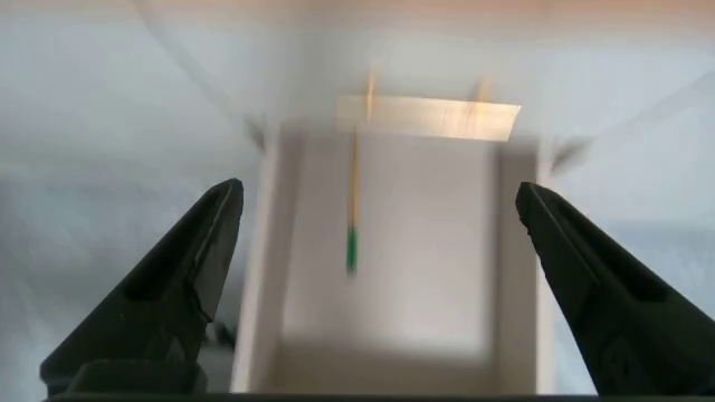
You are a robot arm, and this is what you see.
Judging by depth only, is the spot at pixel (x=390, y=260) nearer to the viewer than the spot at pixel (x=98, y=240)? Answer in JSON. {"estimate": true}
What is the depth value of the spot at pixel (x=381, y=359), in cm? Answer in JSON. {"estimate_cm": 55.0}
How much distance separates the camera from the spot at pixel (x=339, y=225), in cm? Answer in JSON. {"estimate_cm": 58.3}
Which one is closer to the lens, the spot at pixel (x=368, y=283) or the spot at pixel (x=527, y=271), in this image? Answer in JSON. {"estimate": "spot at pixel (x=527, y=271)"}
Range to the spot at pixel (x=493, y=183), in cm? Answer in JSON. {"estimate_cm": 56.2}
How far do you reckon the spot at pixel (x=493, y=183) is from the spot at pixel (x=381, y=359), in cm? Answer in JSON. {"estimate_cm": 31.7}
